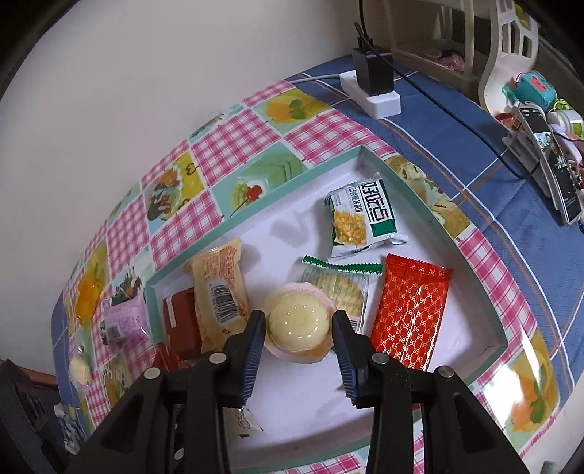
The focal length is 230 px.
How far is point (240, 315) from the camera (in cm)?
17.4
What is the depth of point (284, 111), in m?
0.31
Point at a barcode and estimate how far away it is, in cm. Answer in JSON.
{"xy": [226, 308], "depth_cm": 17.2}
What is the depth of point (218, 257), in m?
0.20
